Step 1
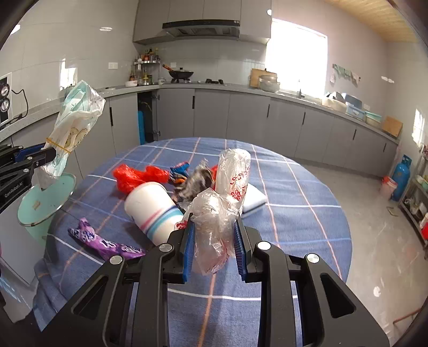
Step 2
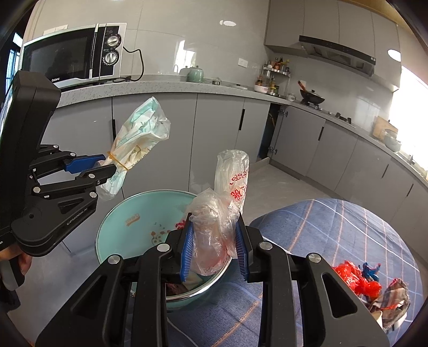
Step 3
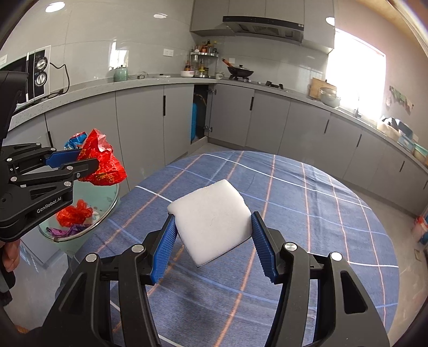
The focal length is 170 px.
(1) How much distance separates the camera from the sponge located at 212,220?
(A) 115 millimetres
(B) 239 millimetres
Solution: A
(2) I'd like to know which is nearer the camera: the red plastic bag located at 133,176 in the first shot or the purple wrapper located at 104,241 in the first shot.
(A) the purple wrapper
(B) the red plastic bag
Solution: A
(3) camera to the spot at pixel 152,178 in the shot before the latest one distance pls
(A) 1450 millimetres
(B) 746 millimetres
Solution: B
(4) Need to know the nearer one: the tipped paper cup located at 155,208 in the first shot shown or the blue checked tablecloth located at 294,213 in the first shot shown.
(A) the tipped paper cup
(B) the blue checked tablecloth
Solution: A
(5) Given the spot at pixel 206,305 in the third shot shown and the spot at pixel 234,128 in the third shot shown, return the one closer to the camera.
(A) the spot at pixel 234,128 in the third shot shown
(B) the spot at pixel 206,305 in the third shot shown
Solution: B
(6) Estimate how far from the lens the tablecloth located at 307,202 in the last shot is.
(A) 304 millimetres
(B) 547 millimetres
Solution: A
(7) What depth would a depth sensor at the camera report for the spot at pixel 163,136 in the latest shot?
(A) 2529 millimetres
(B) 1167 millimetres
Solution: B
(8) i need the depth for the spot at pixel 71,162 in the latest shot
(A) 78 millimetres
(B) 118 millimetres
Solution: B
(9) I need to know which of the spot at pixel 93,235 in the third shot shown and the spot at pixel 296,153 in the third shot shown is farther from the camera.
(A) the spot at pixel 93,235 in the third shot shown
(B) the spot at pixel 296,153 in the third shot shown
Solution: B
